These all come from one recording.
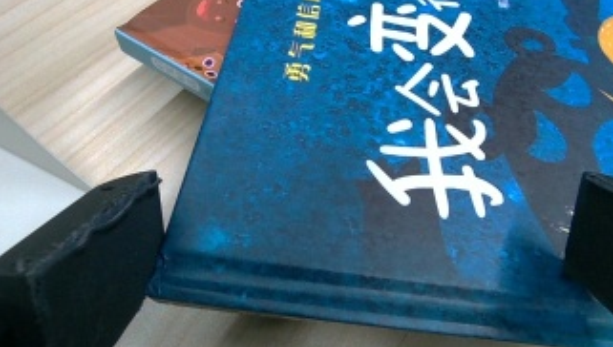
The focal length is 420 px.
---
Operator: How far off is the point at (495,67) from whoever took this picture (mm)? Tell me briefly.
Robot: 118 mm or so.
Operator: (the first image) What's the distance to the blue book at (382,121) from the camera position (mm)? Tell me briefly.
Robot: I'd say 102 mm.
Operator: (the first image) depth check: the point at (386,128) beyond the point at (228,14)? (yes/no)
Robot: no
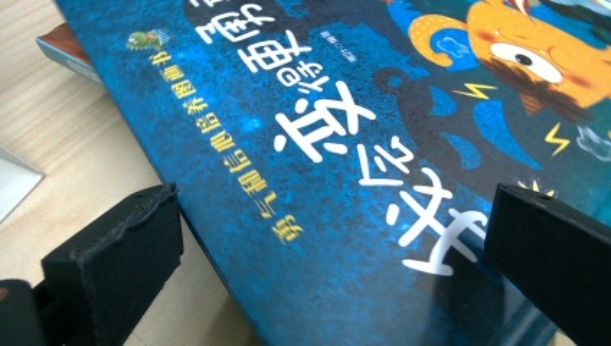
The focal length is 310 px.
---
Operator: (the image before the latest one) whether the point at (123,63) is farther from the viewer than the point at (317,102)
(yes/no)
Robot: yes
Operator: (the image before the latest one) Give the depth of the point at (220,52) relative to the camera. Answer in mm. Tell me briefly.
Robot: Roughly 132 mm from the viewpoint.
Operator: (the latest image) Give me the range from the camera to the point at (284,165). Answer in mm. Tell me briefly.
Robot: About 97 mm from the camera.
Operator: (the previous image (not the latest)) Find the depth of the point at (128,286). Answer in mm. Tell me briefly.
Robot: It's roughly 75 mm from the lens.
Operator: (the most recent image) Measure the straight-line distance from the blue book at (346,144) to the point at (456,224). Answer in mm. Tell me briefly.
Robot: Close to 41 mm.
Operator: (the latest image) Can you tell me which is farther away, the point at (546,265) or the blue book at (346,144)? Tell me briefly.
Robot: The blue book at (346,144) is more distant.
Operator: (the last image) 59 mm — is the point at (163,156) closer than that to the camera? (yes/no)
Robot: no
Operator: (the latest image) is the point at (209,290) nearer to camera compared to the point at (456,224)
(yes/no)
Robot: no
